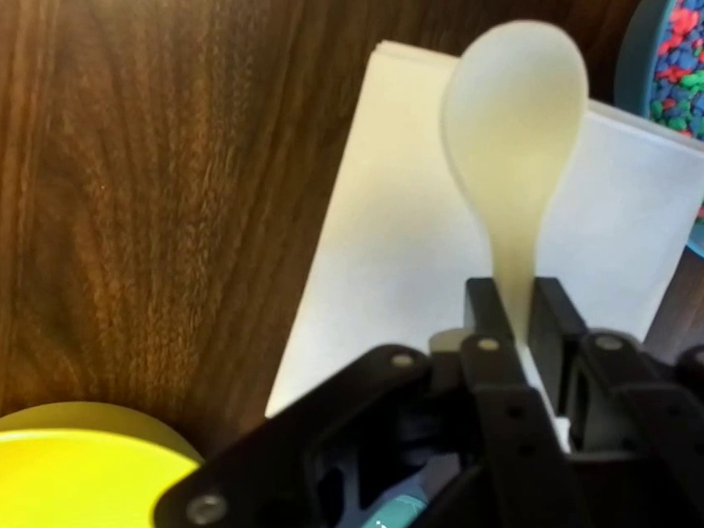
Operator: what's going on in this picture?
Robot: a black gripper is holding a pale spoon over a white stack of sheets on a dark wood-grain surface, with a yellow round object and a blue container of colorful bits at the edges.
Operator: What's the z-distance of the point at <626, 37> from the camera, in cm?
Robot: 27.5 cm
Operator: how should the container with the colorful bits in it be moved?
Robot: keep it level and move it slowly so the bits don't spill out.
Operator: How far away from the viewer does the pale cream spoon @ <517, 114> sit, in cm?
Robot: 16.2 cm
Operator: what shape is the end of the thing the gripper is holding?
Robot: it's a rounded oval that narrows down into the handle.
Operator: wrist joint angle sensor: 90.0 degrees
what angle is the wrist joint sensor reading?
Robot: the wrist joint sensor reads 90.0 degrees.
